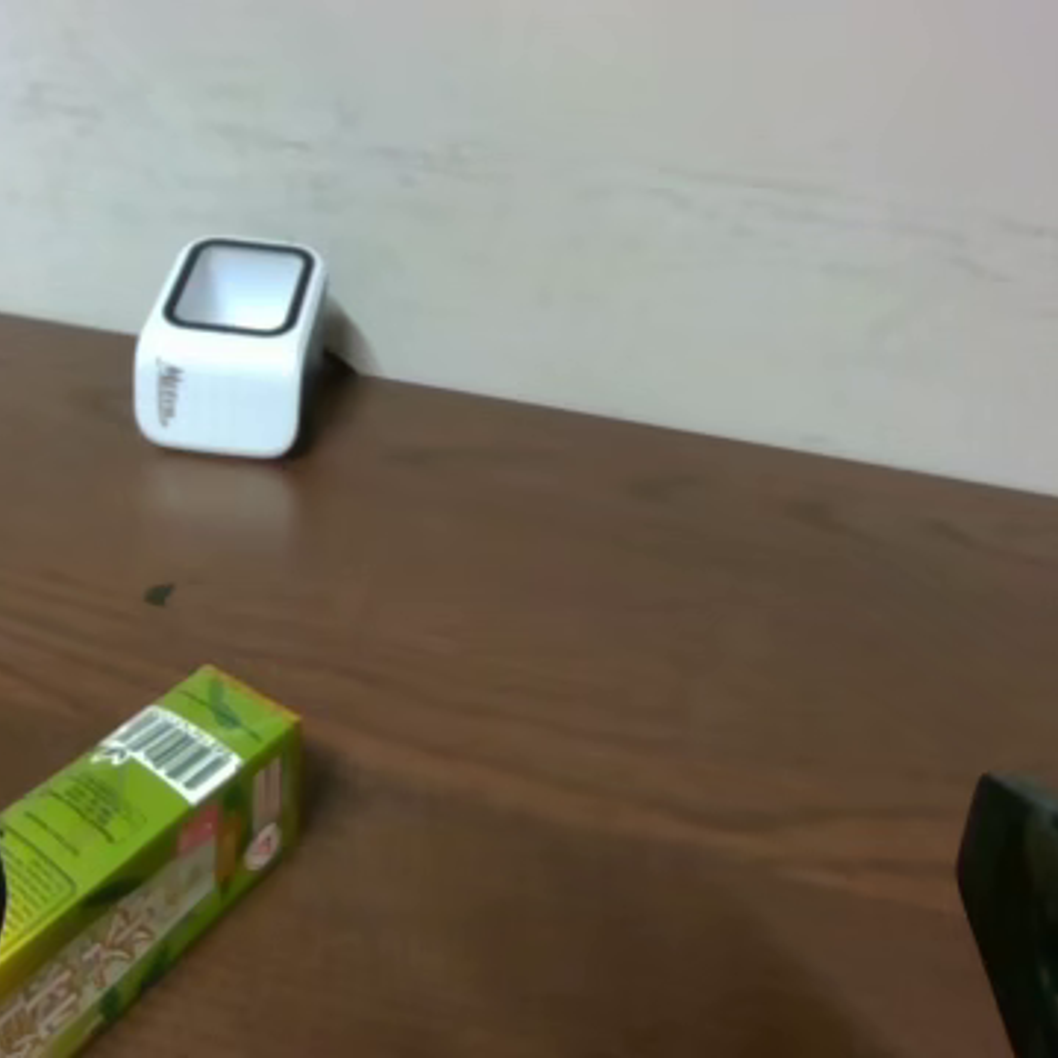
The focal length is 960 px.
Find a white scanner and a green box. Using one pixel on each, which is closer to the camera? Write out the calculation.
White scanner: pixel (230, 327), depth ≈ 48.7 cm
Green box: pixel (148, 836), depth ≈ 22.1 cm
Comparison: 22.1 < 48.7
Answer: green box
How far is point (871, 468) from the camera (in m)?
0.567
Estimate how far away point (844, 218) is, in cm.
50.5
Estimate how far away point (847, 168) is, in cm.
49.4
